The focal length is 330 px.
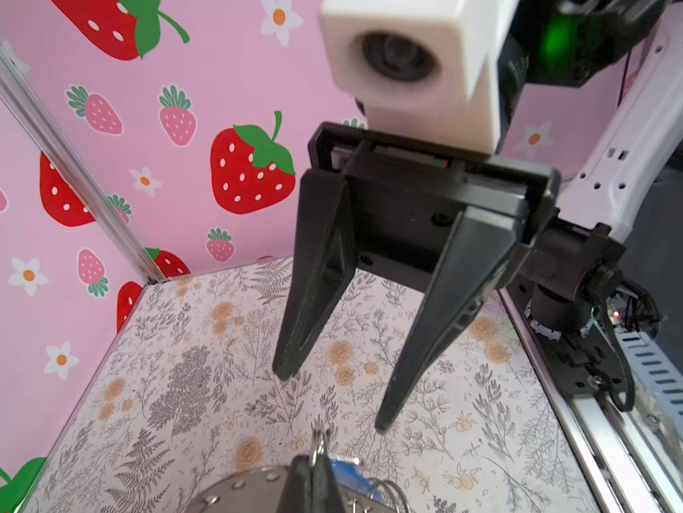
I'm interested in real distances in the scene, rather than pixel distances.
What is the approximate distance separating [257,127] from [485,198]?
22.17 inches

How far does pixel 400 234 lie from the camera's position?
0.518 ft

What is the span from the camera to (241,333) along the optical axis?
57.3 centimetres

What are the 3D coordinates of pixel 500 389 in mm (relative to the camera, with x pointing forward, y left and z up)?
(415, -191, -153)

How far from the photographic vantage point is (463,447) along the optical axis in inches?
14.75

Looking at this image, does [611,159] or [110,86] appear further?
[110,86]

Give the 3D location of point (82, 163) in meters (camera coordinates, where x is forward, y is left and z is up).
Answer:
(0.642, 0.525, 0.176)

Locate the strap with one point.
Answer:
(234, 510)

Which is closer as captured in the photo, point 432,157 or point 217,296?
point 432,157

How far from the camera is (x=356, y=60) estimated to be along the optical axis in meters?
0.10

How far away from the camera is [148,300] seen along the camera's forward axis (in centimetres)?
71.2

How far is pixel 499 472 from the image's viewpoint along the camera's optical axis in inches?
13.84

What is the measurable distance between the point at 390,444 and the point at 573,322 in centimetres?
26.0

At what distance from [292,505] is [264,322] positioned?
531 millimetres

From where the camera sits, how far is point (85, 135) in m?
0.61

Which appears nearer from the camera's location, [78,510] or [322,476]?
[322,476]

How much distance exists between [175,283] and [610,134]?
0.76m

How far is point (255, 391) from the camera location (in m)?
0.48
